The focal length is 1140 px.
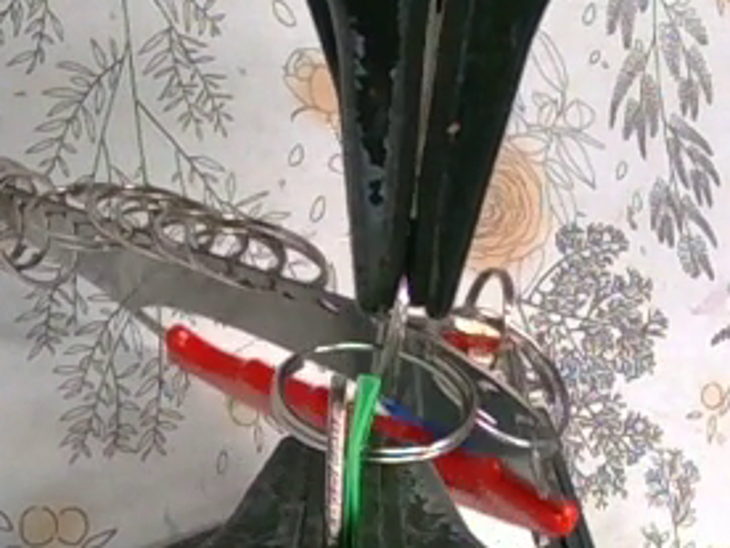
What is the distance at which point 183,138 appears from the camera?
0.989 feet

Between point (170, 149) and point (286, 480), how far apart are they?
0.632 feet

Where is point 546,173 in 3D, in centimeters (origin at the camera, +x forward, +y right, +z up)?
(33.0, 5.2, 2.9)

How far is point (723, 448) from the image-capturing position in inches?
13.15

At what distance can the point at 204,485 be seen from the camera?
0.952ft

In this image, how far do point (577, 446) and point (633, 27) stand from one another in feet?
0.418

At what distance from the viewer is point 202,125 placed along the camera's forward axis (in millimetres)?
304

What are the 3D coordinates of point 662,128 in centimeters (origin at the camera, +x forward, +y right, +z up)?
(34.4, 9.0, 4.4)

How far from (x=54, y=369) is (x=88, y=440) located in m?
0.020

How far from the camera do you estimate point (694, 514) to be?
328 millimetres

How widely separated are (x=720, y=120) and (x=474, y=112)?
25.0 cm

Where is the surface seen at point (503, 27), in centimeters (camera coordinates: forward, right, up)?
(11.6, 1.4, 2.5)

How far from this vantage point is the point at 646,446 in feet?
1.073

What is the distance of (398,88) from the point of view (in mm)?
121

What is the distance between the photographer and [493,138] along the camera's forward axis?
0.125 metres

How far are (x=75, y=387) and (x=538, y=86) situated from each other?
0.156m

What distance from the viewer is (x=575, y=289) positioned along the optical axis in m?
0.328
